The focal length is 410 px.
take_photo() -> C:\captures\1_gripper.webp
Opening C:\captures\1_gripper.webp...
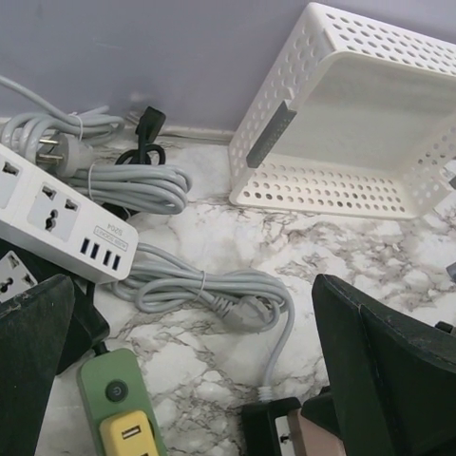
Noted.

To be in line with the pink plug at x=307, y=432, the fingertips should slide 8cm to the right.
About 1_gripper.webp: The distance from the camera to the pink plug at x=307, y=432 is 33cm.
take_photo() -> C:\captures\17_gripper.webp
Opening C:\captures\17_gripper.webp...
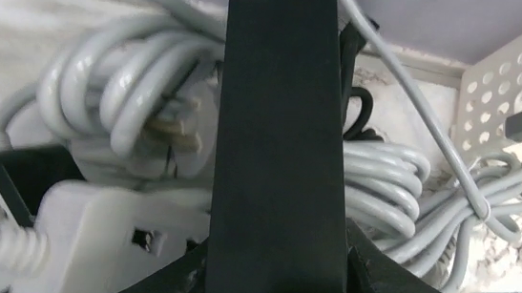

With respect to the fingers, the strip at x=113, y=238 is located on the left.
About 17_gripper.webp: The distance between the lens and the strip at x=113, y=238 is 12cm.
